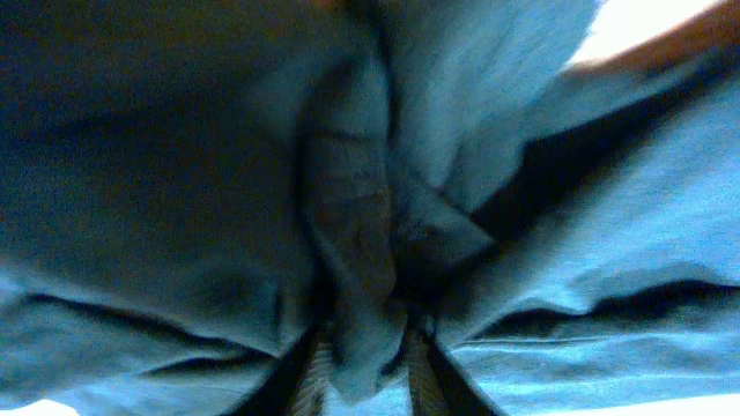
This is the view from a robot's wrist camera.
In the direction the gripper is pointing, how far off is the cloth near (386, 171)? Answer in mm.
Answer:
45
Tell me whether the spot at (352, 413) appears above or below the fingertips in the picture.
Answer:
below
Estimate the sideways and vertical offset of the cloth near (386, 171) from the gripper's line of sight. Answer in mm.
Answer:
6 right; 29 up
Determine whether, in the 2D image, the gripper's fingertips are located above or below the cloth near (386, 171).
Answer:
below
